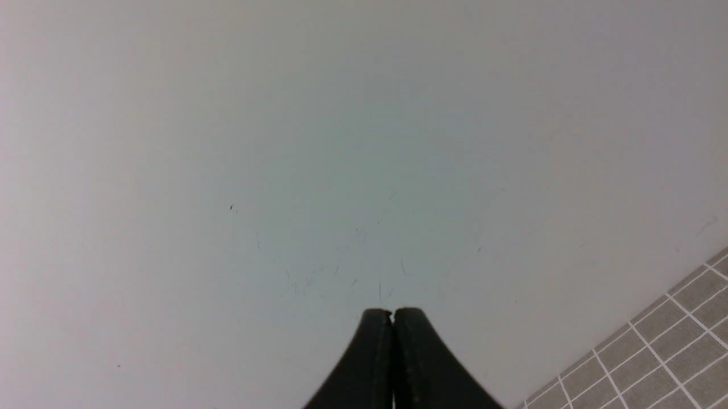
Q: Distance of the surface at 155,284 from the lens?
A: approximately 61.5 centimetres
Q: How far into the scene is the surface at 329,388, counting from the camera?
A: approximately 8.3 centimetres
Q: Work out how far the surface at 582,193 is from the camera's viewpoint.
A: approximately 55.8 centimetres
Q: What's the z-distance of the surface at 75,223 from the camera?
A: approximately 60.4 centimetres
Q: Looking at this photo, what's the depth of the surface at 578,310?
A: approximately 59.0 centimetres
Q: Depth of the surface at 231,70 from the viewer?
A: approximately 55.3 centimetres
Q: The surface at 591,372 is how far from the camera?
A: approximately 56.3 centimetres
